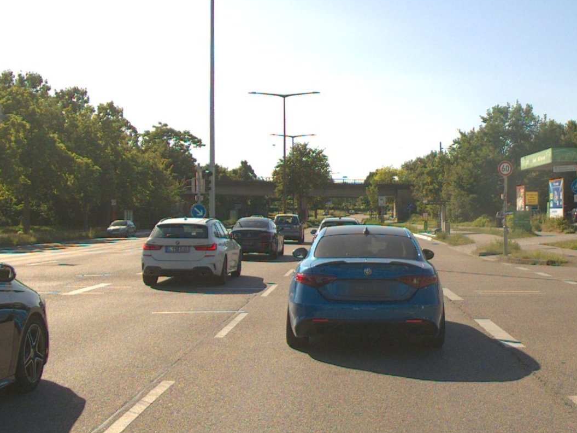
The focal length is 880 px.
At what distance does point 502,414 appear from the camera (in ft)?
22.3

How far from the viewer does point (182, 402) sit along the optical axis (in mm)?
7460

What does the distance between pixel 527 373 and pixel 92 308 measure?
8543 mm

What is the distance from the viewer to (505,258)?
3177 cm

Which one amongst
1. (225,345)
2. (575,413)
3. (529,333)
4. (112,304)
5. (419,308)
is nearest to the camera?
(575,413)

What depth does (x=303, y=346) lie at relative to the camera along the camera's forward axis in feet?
33.2

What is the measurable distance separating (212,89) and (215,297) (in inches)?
918

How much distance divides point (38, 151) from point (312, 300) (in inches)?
2558

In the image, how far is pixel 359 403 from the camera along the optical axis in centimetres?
745

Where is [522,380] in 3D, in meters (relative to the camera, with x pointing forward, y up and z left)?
(8.28, -1.49, -2.23)

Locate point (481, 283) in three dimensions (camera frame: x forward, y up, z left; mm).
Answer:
(20395, -1501, -4520)

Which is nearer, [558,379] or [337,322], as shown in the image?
[558,379]

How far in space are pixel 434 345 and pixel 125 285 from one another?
36.5 feet

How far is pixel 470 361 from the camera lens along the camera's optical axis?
30.6 feet

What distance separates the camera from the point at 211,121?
128 ft

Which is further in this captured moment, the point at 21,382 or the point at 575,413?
the point at 21,382

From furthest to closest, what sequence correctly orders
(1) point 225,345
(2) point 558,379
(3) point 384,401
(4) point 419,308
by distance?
(1) point 225,345, (4) point 419,308, (2) point 558,379, (3) point 384,401

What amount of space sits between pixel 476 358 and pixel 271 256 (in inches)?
884

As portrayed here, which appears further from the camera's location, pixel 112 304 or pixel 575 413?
pixel 112 304

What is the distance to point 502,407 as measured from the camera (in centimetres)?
710

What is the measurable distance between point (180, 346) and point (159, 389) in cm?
256

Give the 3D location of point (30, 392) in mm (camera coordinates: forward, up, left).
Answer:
(7912, -1452, 2212)

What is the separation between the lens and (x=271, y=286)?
771 inches
